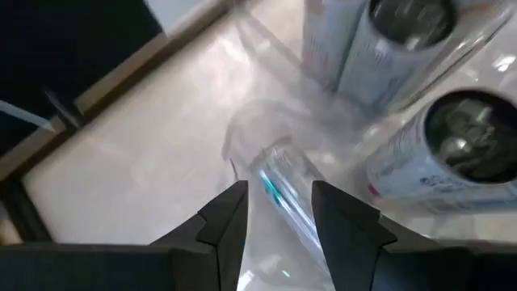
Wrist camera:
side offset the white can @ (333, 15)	Right by 4.5 centimeters
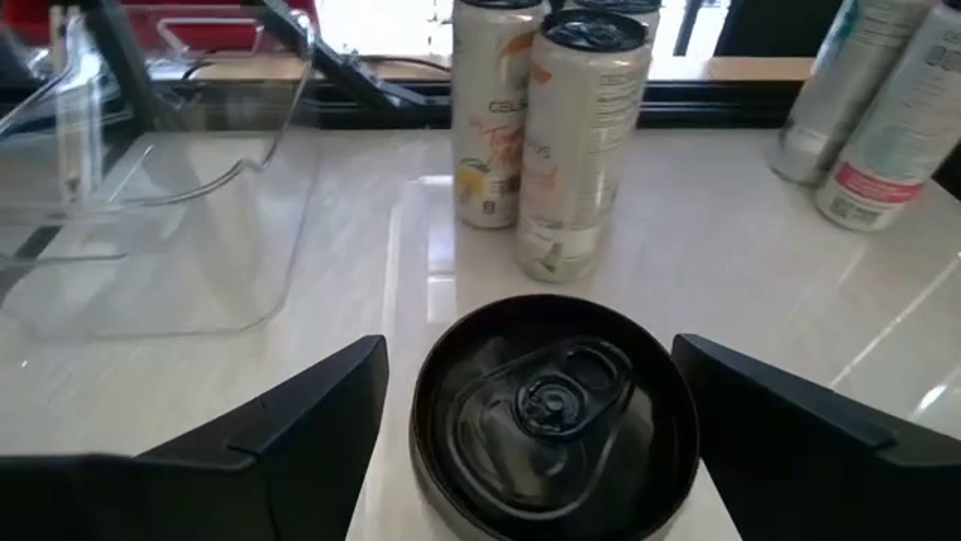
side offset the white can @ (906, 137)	Right by 27.1 centimeters
